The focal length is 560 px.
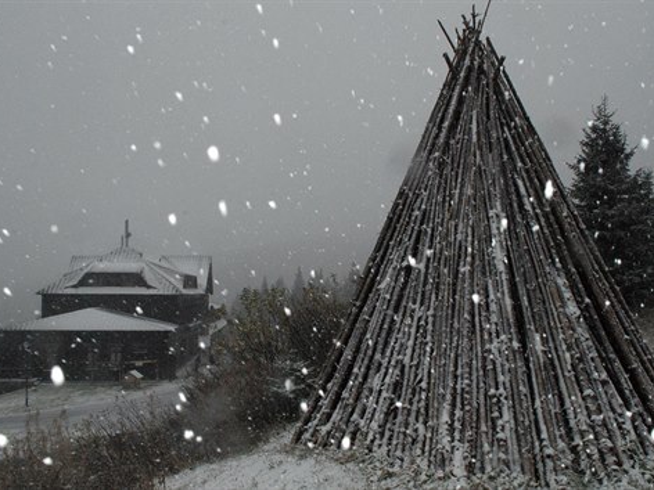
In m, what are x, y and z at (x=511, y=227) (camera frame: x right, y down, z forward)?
(1.87, -0.18, 5.65)

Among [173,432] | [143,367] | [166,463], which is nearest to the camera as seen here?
[166,463]

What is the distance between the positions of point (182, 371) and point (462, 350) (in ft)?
77.8

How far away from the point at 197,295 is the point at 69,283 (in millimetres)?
6976

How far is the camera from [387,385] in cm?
553

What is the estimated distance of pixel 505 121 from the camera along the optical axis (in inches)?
246

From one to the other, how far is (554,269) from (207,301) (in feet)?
105

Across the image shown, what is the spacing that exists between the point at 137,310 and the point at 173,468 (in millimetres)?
23938

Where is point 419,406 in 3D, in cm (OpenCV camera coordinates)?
(86, 151, 522)

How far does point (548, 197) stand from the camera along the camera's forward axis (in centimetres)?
599

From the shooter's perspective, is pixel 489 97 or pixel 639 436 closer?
pixel 639 436

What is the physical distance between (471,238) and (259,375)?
4.96 m

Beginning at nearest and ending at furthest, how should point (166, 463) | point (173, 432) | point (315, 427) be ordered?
1. point (315, 427)
2. point (166, 463)
3. point (173, 432)

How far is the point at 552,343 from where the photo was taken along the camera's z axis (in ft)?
16.8

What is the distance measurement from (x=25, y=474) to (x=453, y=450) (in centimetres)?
520

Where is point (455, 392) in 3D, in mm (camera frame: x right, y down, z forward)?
(1176, 1353, 5114)

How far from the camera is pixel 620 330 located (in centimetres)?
546

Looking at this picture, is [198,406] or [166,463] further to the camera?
[198,406]

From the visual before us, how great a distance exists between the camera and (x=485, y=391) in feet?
16.3

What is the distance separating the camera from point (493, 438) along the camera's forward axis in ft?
15.9

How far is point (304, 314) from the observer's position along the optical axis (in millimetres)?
9806

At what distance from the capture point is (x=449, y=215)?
5837 millimetres

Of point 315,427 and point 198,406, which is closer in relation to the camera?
point 315,427
